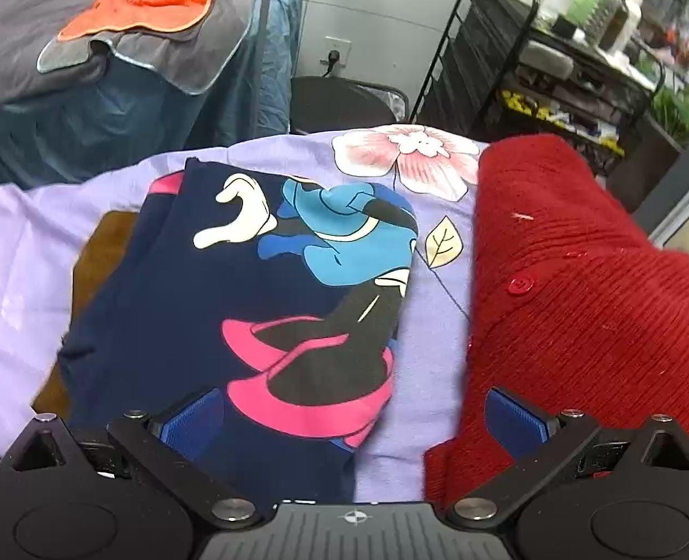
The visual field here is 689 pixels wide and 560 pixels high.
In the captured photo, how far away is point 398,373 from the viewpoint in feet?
0.83

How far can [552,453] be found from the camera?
0.07 metres

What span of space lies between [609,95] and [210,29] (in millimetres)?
678

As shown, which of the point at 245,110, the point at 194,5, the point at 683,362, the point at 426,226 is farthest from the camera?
the point at 245,110

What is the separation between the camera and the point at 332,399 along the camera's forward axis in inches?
7.88

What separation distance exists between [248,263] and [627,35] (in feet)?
2.59

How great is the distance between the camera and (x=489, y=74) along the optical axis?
2.126 feet

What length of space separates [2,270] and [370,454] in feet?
1.17

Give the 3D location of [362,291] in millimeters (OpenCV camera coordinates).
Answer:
(10, 7, 230)

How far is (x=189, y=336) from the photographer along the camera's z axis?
8.60 inches

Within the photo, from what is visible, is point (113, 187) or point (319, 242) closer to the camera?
point (319, 242)

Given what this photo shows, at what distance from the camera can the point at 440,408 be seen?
0.24 metres

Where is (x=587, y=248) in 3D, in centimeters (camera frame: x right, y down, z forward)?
(14.5, -2.0, 21.7)

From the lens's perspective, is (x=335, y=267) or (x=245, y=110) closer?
(x=335, y=267)

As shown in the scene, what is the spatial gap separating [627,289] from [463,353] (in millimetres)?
114

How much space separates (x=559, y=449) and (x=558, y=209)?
0.756 ft

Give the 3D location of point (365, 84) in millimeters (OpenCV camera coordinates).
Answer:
(59, -572, 1111)

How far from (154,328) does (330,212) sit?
13.2 cm

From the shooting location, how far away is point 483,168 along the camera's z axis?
1.101 feet

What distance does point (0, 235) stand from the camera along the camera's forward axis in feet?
1.00

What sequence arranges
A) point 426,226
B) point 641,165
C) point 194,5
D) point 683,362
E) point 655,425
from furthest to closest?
point 641,165 → point 194,5 → point 426,226 → point 683,362 → point 655,425

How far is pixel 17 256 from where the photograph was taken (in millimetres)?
298

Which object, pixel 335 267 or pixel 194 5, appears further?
pixel 194 5
